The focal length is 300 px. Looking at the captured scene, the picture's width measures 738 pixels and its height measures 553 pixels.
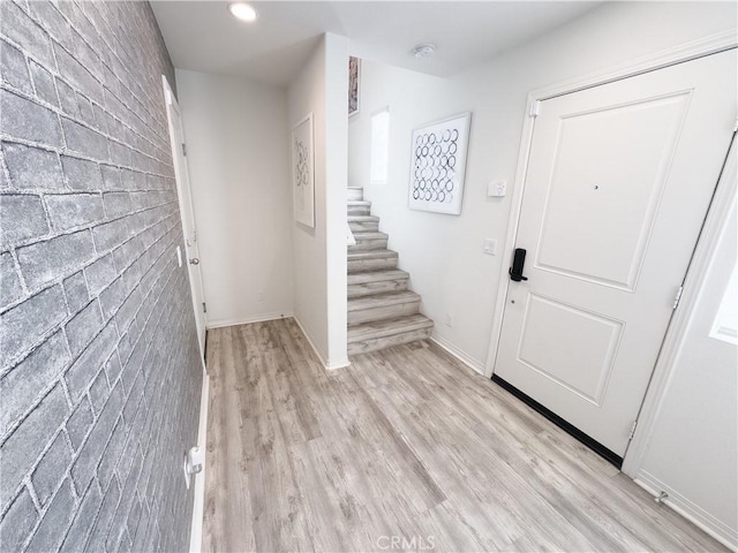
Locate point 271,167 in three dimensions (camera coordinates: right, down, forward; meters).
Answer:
(-0.98, -1.10, 3.03)

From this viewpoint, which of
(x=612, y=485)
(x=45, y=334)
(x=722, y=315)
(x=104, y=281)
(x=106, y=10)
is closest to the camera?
(x=45, y=334)

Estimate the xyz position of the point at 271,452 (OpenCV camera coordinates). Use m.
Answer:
(-0.55, 1.00, 1.71)

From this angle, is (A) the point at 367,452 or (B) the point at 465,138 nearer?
(A) the point at 367,452

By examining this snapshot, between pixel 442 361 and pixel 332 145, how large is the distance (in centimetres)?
197

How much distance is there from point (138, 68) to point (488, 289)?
238cm

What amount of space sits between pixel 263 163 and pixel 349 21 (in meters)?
1.60

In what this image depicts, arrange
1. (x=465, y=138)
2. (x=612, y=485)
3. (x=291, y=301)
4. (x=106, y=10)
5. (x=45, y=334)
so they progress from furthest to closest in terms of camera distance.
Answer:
(x=291, y=301) → (x=465, y=138) → (x=612, y=485) → (x=106, y=10) → (x=45, y=334)

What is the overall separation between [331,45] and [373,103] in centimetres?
200

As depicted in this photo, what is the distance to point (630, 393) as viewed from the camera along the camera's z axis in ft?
5.24

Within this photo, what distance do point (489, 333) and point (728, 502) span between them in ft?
4.39

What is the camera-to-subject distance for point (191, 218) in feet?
8.78

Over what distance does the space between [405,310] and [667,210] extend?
82.5 inches

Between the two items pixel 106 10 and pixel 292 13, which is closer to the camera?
pixel 106 10

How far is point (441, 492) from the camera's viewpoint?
1.50 meters

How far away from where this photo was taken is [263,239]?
10.4ft

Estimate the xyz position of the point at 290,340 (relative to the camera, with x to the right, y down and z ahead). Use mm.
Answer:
(-784, 635, 2979)

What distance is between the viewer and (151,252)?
44.2 inches

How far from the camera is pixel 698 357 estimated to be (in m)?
1.34

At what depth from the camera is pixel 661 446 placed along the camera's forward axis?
4.87 feet

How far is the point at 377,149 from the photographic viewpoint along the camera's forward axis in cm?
383

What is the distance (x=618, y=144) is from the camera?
1.54 m
